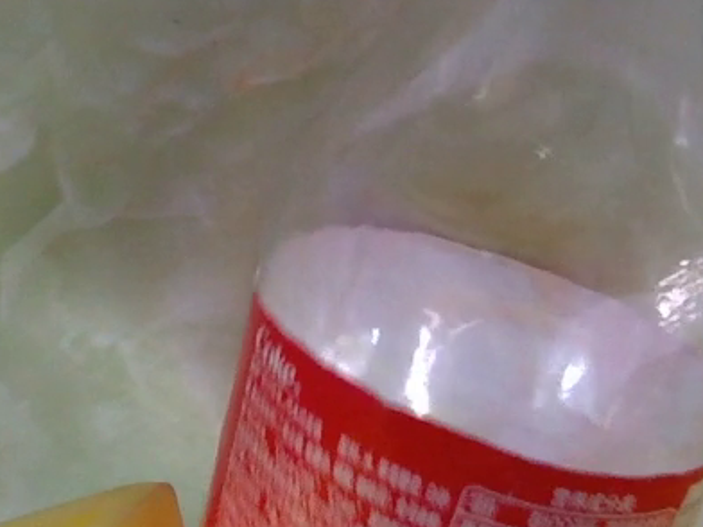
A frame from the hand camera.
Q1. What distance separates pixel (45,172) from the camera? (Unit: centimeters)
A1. About 12.4 cm

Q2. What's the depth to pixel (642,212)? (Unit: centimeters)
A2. About 11.5 cm

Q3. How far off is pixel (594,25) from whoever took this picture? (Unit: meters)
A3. About 0.106 m

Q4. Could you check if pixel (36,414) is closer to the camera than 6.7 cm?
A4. No

